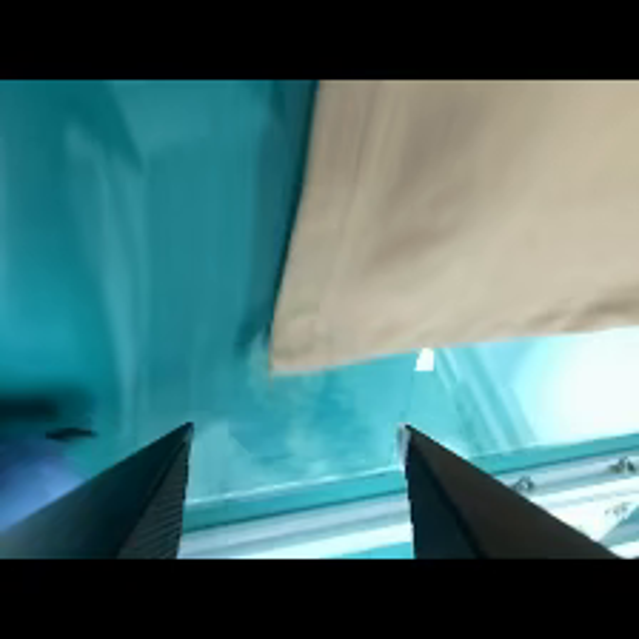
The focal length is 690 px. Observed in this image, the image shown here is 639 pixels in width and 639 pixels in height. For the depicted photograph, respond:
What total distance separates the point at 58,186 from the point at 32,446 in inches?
3.87

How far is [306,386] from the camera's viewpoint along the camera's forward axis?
0.895 ft

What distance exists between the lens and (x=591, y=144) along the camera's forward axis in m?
0.203

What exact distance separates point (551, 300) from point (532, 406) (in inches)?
3.59

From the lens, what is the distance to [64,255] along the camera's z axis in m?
0.192

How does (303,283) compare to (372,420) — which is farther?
(372,420)

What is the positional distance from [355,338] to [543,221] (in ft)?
0.246

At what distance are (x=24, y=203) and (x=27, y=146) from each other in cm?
1.7

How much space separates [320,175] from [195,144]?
0.116 feet

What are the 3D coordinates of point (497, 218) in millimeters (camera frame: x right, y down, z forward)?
(64, -36, 218)

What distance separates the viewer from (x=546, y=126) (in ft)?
0.635

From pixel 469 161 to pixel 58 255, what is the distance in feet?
0.392

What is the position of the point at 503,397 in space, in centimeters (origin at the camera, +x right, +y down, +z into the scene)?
(9.7, 3.2, 32.3)

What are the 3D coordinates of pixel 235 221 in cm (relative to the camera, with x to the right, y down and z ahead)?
(-1.8, -3.2, 19.7)

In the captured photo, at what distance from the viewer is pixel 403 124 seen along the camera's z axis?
0.181m

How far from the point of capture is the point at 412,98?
17.5 cm

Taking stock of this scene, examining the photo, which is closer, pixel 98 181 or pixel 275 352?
pixel 98 181

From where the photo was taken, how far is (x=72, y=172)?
6.82 inches

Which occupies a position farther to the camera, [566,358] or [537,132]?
[566,358]

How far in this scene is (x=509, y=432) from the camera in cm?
35.5

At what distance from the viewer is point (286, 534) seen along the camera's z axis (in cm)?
36.2
